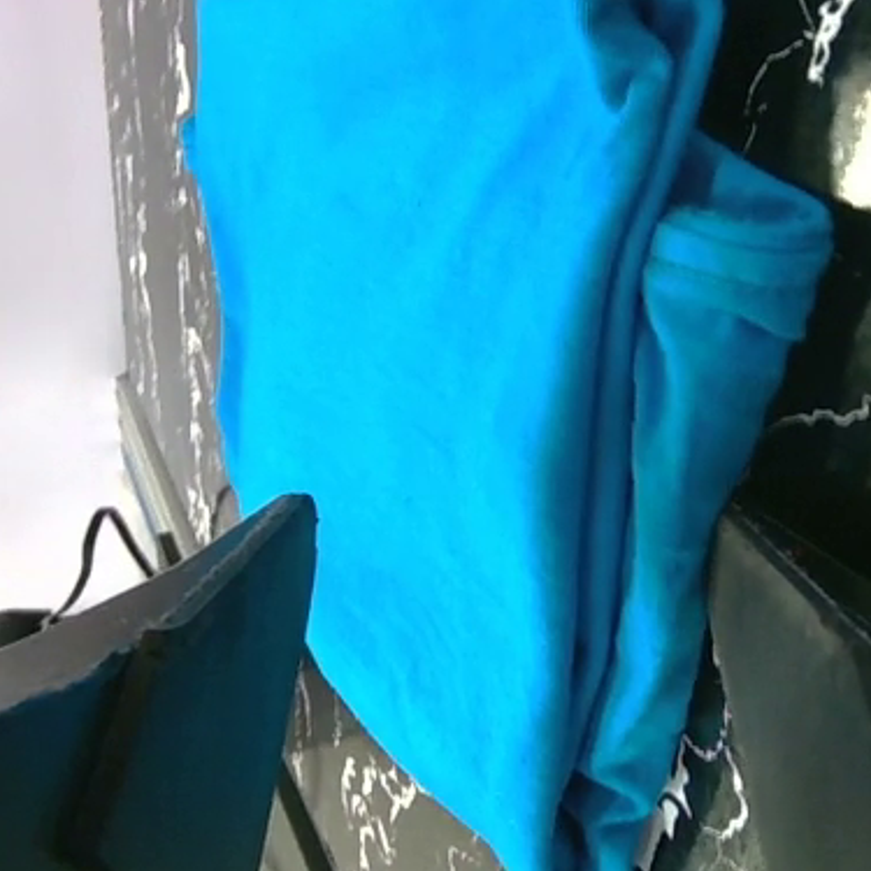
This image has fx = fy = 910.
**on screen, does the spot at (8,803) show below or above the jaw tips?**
below

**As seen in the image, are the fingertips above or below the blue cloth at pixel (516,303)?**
below

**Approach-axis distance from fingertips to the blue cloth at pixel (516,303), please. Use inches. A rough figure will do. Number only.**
1

